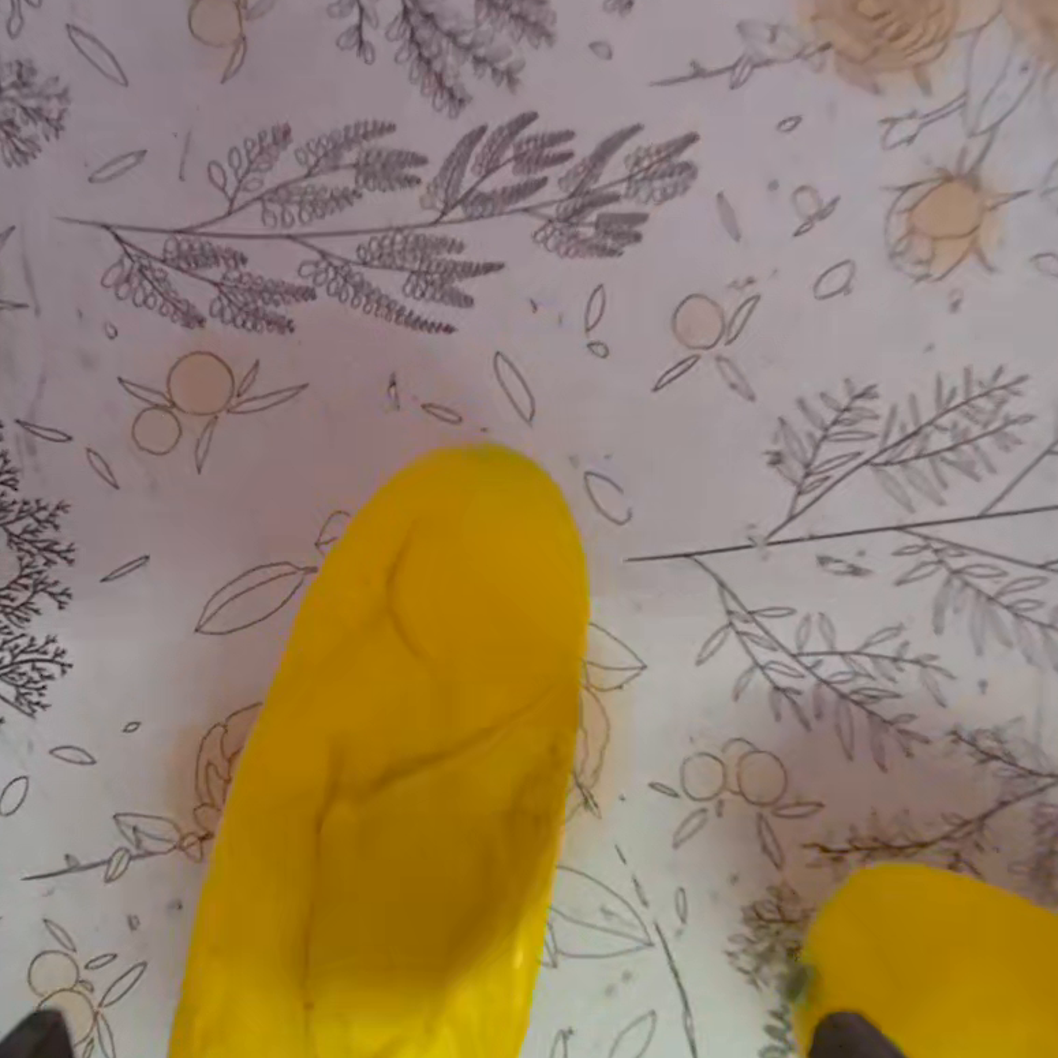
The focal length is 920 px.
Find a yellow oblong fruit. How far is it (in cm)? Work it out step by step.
Location: (366, 950)
Edge pixels: (214, 857), (544, 925)
Size in the image = √((544 − 214)² + (925 − 857)²) = 337 px
Real size ≈ 4.6 cm
Distance from the camera = focal length × real size ÷ size in the image = 920 × 4.6 ÷ 337 = 12.6 cm
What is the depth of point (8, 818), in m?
0.155
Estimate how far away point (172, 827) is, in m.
0.156
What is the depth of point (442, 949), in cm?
12.1
